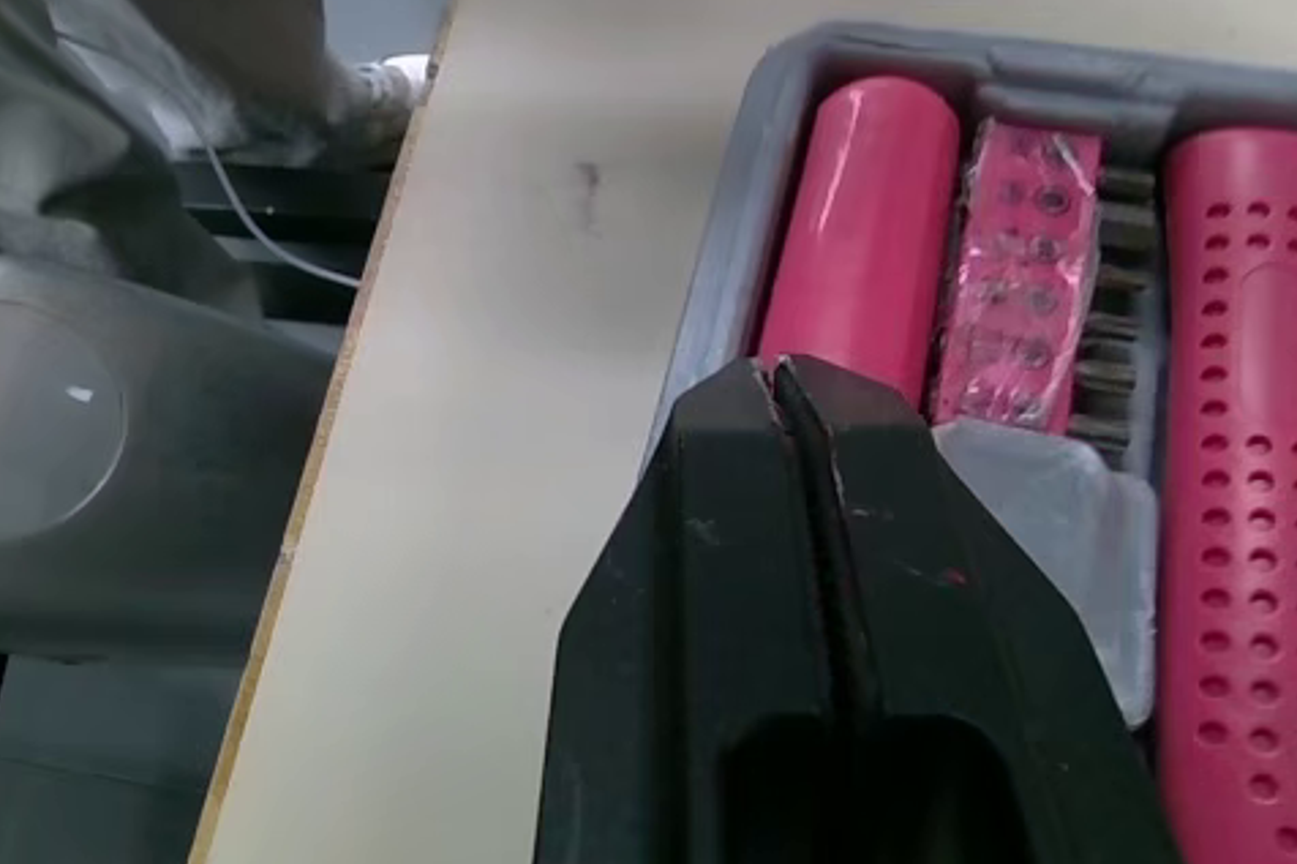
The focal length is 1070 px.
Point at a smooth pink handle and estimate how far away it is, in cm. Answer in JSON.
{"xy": [867, 238], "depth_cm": 14.0}
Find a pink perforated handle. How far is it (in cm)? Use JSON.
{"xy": [1265, 565], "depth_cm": 11.7}
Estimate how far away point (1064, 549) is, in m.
0.124
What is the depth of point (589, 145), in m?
0.173
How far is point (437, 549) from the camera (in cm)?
14.4
